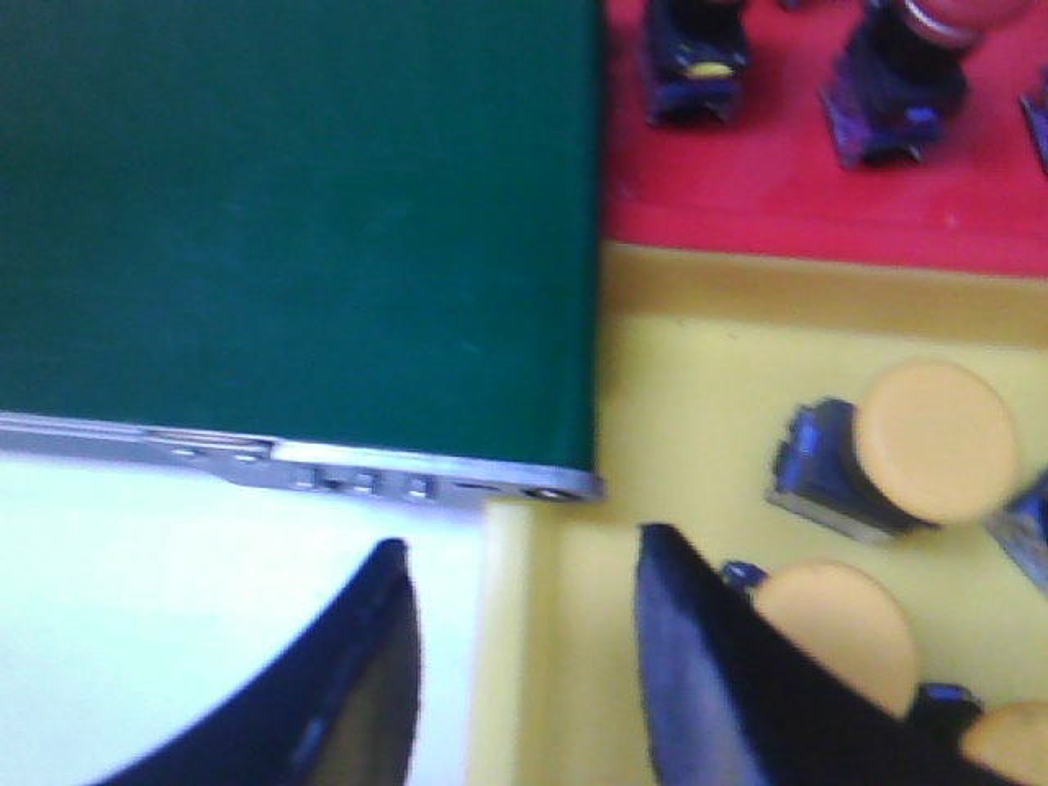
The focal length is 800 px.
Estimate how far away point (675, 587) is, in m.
0.094
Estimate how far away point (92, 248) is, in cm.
21.3
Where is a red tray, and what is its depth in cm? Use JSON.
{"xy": [755, 184], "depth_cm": 29.7}
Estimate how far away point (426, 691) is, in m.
0.252
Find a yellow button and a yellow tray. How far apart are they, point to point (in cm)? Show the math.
Yellow button: pixel (937, 446), depth ≈ 19.7 cm
Yellow tray: pixel (718, 343), depth ≈ 28.1 cm
Gap across the image ≈ 4.3 cm
Depth gap = 28.1 - 19.7 = 8.4 cm
Straight-line distance = sqrt(gap across the image^2 + depth gap^2) = sqrt(4.3^2 + 8.4^2) = 9.4 cm
